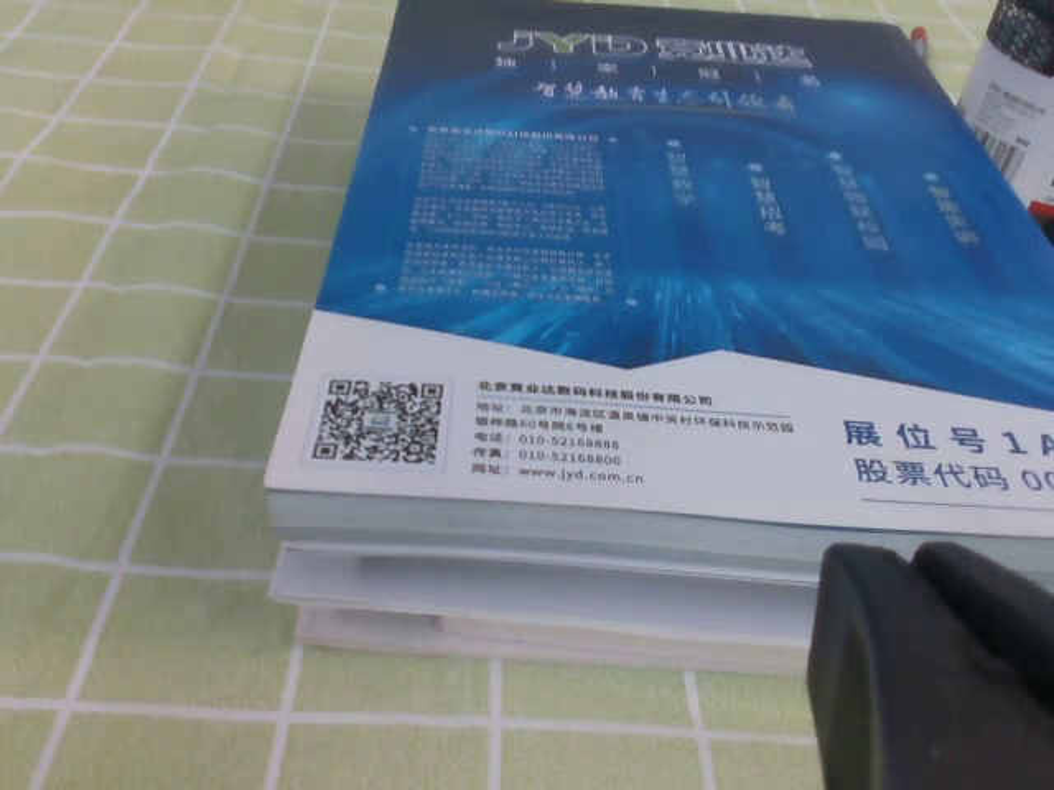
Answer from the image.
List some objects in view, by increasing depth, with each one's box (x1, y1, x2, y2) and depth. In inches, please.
- blue and white book: [265, 0, 1054, 574]; 10.7 in
- white bottle: [958, 0, 1054, 221]; 15.0 in

